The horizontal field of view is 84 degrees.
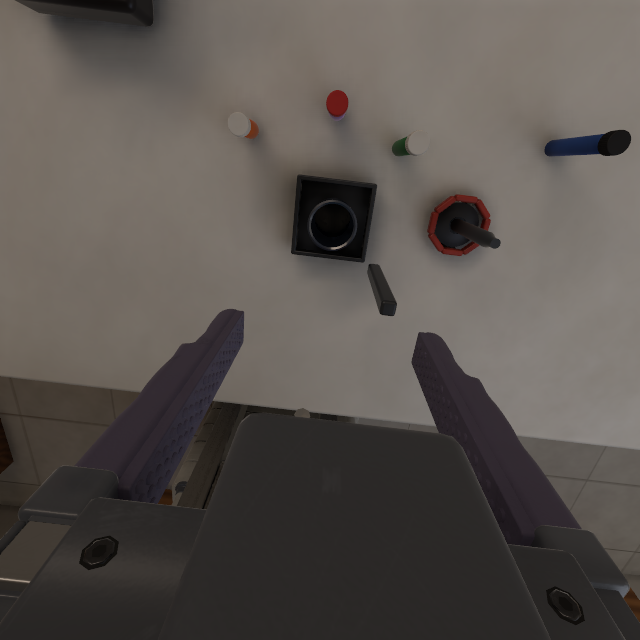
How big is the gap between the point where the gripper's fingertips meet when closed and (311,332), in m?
0.364

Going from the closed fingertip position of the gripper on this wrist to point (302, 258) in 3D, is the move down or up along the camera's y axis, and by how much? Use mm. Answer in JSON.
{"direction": "up", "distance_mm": 92}

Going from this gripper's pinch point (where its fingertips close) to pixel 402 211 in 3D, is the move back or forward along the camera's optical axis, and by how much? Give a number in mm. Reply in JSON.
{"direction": "forward", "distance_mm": 290}

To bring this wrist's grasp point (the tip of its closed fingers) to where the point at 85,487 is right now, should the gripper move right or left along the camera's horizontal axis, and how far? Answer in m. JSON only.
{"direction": "left", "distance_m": 0.050}

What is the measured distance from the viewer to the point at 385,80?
0.403m

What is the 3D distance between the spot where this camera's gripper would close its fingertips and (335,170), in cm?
33.5

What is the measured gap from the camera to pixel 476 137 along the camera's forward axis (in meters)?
0.422

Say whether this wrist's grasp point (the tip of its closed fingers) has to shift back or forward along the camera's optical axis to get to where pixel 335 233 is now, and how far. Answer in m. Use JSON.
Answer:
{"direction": "forward", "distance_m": 0.286}

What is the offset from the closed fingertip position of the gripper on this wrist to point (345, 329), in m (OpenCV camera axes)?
(0.033, 0.006, 0.359)

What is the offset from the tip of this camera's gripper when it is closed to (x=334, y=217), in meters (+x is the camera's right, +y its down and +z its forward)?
(0.014, -0.137, 0.278)

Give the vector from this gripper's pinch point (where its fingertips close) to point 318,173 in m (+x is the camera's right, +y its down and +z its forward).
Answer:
(-0.006, -0.191, 0.275)

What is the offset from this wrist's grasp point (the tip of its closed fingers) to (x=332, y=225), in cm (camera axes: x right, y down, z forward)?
(1.1, -12.8, 28.2)

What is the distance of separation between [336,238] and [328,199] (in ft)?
0.185

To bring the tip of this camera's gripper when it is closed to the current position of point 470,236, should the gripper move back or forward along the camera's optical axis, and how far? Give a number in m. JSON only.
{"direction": "forward", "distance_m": 0.222}

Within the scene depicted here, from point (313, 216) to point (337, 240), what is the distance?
0.144ft

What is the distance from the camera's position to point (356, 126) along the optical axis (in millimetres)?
422

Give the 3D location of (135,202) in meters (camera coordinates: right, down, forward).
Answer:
(-0.242, -0.154, 0.466)

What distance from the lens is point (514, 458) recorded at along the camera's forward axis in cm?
9.2

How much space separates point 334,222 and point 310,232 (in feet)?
0.201

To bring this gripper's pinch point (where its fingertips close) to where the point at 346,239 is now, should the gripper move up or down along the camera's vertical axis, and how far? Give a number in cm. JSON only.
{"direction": "up", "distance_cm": 10.2}
